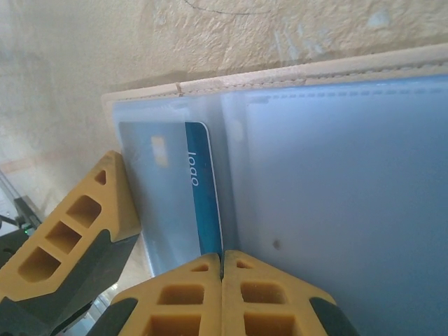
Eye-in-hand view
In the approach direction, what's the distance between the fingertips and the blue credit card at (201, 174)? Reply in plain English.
For the fingertips to be even with the blue credit card at (201, 174), the arm must advance 1.2 cm.
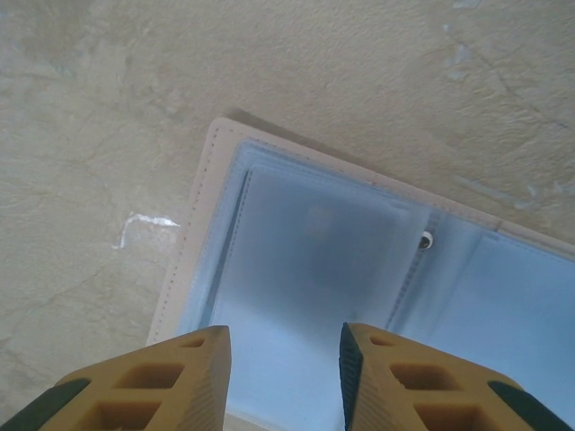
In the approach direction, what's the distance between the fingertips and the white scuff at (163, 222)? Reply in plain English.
For the fingertips to be even with the white scuff at (163, 222), the arm must advance 5.2 cm.
